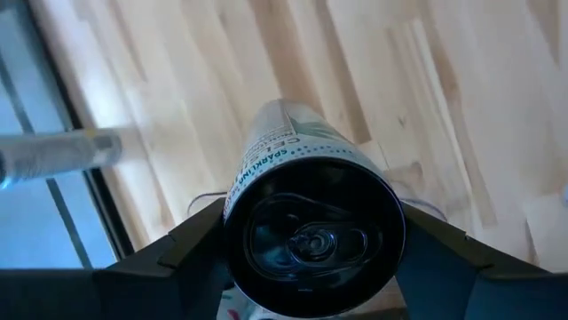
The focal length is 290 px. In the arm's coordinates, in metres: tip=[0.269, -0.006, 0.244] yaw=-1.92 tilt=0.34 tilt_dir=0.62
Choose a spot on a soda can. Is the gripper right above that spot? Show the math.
Soda can: at (311, 223)
Spot straight below the gripper: (312, 212)
Offset right in the picture ≈ 0.005 m
Offset up in the picture ≈ 0.006 m (measured in the arm's xy plane; from this camera angle, the point appears below the landing spot)
Picture right, in the arm's axes = (cos(yaw), sin(yaw)) = (cos(-1.92), sin(-1.92)) = (-0.342, -0.940)
Picture up, in the arm's axes = (-sin(yaw), cos(yaw)) = (0.940, -0.342)
Move = offset right * picture right + offset up * picture up = 0.005 * (-0.342, -0.940) + 0.006 * (0.940, -0.342) = (0.004, -0.007) m
Target = tip + move = (0.269, -0.006) + (0.004, -0.007) = (0.273, -0.013) m
Distance to move = sqrt(0.004^2 + (-0.007)^2) = 0.008 m
Lined up (within 0.02 m)? 0.008 < 0.02, so yes
